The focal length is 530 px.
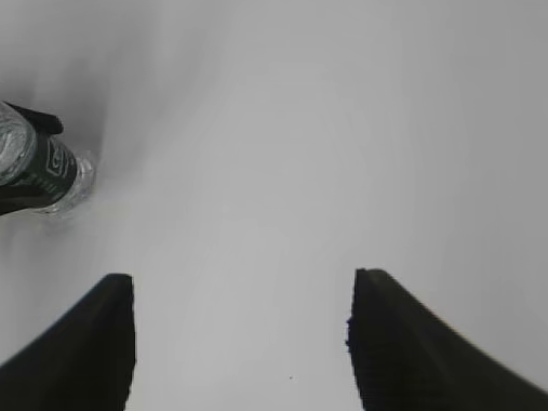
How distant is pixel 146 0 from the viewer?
0.489 metres

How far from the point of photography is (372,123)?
0.408 meters

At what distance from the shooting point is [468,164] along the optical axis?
384mm

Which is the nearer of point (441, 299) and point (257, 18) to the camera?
point (441, 299)

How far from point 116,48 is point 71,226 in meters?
0.169

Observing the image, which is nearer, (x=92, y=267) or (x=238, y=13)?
(x=92, y=267)

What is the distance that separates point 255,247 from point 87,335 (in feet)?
1.006

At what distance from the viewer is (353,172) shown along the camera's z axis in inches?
15.68

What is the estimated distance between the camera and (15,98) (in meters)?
0.481

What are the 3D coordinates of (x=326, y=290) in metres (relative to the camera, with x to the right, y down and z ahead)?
(0.037, 0.060, 0.375)

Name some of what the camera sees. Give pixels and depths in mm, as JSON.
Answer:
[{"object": "bottle", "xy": [3, 155], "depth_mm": 341}]

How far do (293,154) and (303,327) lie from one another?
0.431 ft

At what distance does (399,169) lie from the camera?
0.392m

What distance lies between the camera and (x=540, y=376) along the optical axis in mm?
335

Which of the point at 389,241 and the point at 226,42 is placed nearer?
the point at 389,241

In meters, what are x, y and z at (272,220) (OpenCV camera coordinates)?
(-0.001, 0.011, 0.398)

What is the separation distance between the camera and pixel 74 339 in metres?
0.087
